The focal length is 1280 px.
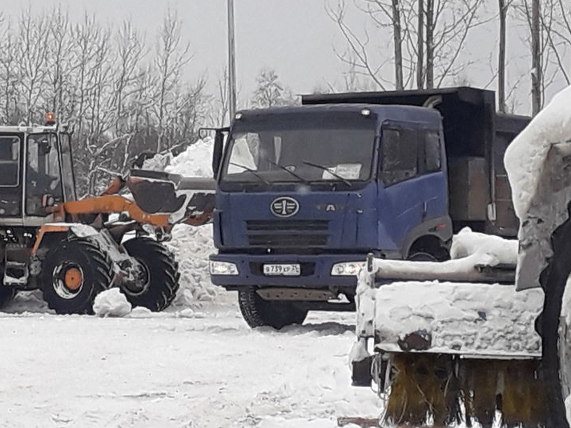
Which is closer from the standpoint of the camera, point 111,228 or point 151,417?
point 151,417

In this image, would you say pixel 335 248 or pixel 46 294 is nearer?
pixel 335 248

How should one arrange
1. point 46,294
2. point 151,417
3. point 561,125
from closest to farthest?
point 561,125 → point 151,417 → point 46,294

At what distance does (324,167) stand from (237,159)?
41.3 inches

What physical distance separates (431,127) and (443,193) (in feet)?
2.50

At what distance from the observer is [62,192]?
1907 cm

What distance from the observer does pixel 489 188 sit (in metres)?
15.3

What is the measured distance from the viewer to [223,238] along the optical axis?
14216 millimetres

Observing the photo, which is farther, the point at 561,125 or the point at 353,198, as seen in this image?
the point at 353,198

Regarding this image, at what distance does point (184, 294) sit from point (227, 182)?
5324 millimetres

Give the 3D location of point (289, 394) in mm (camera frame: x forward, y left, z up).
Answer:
(9166, -28, -1285)

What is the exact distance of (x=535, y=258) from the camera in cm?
477

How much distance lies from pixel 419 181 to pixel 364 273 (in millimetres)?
8557

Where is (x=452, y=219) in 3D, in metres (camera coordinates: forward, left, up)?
(15.09, -1.96, -0.07)

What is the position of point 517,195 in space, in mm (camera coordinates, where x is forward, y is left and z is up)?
(4651, -837, 67)

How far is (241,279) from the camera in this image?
46.2 feet

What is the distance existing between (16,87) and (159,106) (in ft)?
19.9

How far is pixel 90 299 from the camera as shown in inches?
685

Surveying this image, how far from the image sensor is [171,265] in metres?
18.3

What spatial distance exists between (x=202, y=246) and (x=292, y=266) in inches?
275

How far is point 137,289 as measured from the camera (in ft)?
59.9

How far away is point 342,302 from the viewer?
14676 millimetres

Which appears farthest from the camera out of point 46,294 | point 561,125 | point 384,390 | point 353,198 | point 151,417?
point 46,294
